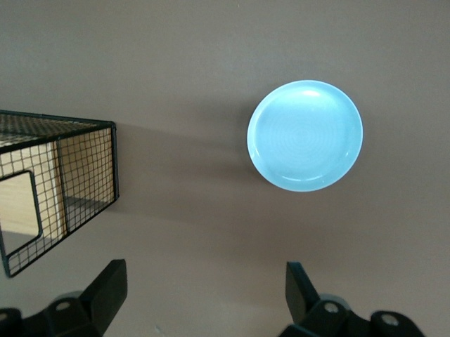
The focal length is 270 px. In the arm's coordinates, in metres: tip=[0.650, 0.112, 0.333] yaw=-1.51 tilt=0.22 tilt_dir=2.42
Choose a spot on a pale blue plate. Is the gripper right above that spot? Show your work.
Pale blue plate: at (305, 133)
Where the gripper would land: (247, 152)
Offset right in the image ≈ 0.096 m
Offset up in the image ≈ 0.036 m
Image right, in the arm's axes = (cos(yaw), sin(yaw)) = (cos(-1.51), sin(-1.51)) = (0.061, -0.998)
Image up, in the arm's axes = (-sin(yaw), cos(yaw)) = (0.998, 0.061)
Move = offset right · image right + offset up · image up = 0.096 · (0.061, -0.998) + 0.036 · (0.998, 0.061) = (0.042, -0.094) m
Goal = tip + move = (0.650, 0.112) + (0.042, -0.094) = (0.692, 0.018) m
Length of the move = √(0.042² + (-0.094)²) = 0.103 m
Lined up (within 0.02 m)? 0.103 ≥ 0.02, so no
